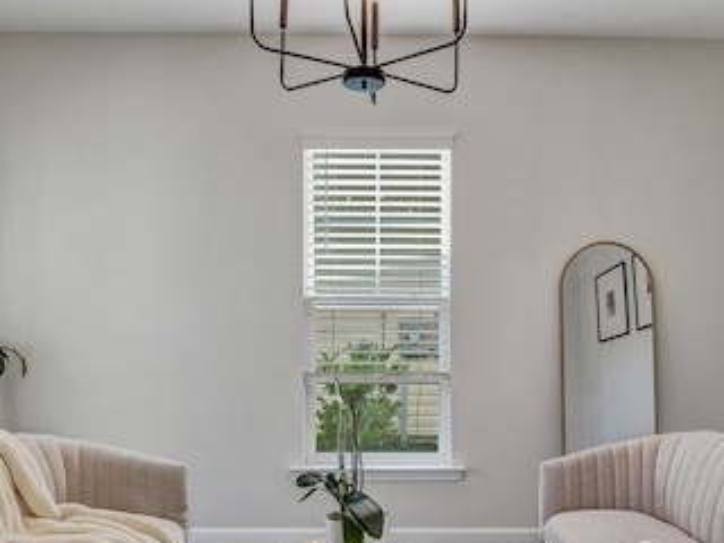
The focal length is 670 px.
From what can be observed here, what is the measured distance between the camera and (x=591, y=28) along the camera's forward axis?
3.65 meters

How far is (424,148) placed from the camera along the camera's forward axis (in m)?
3.72

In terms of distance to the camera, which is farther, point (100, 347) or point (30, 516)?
point (100, 347)

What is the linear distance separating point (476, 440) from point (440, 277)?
36.2 inches

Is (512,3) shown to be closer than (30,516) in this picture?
No

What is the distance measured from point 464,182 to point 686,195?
122 cm

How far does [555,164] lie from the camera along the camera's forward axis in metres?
3.70

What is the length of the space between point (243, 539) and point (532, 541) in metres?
1.58

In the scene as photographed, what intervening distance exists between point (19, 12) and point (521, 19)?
2.54 meters

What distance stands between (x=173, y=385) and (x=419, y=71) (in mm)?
2167

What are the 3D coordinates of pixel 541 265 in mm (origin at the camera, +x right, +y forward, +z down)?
(994, 3649, -20)

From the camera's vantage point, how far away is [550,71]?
3755mm

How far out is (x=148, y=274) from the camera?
371cm

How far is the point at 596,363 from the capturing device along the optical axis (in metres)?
3.54

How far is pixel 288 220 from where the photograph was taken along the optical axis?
3716 millimetres

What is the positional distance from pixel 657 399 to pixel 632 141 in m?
1.42

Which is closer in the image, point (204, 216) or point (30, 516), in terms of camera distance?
point (30, 516)

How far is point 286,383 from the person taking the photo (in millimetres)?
3628

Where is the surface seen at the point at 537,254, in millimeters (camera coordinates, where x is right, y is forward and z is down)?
(969, 3656, -81)

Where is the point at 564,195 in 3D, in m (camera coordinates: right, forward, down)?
(1.12, 3.69, -0.40)

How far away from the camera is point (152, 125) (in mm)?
3792
